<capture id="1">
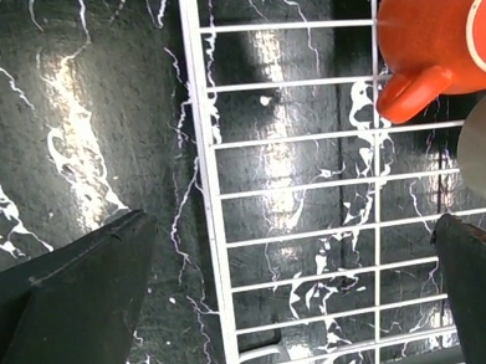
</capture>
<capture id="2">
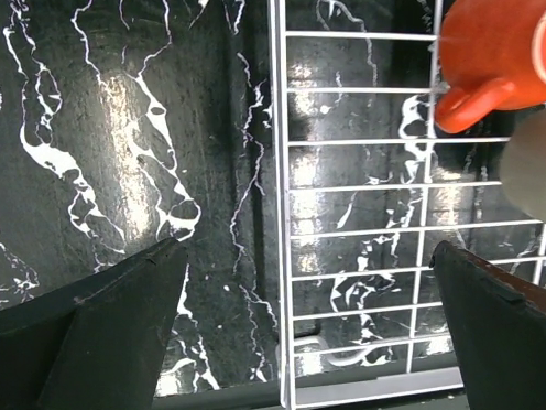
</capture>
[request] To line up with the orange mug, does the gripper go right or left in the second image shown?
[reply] Right.
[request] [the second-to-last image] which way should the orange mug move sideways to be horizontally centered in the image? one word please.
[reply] Left.
